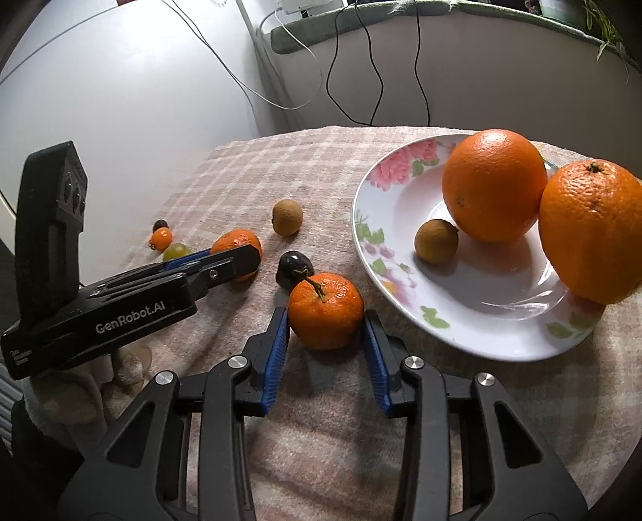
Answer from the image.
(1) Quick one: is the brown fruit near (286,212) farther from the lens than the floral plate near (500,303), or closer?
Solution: farther
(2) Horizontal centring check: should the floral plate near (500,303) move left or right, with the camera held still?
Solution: left
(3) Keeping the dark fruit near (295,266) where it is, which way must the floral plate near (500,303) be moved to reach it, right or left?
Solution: left
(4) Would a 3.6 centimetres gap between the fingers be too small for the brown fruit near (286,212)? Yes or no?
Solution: no
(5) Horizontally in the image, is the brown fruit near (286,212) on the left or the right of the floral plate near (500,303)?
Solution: left
